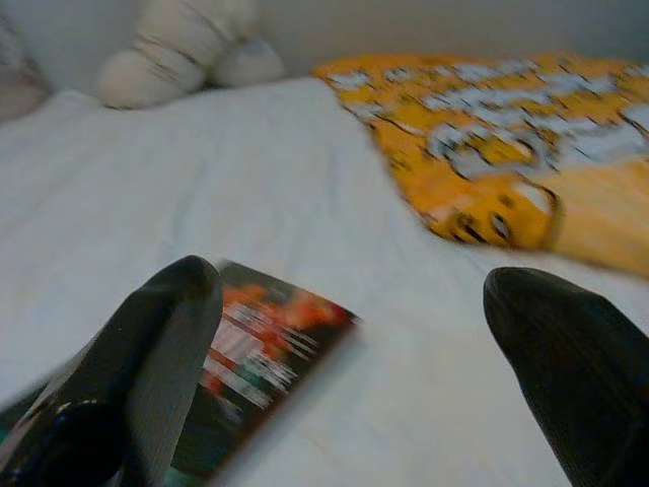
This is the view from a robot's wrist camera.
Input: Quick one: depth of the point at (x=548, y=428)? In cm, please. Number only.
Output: 7.9
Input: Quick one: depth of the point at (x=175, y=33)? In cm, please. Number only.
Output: 95.2
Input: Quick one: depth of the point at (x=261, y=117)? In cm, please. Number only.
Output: 81.0
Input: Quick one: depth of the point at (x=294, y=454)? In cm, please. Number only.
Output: 22.8
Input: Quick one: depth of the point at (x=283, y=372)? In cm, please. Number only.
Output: 25.6
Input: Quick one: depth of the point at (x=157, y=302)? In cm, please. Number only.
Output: 7.3
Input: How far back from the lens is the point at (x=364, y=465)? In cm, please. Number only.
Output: 22.3
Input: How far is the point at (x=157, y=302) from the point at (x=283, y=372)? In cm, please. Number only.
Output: 19.5
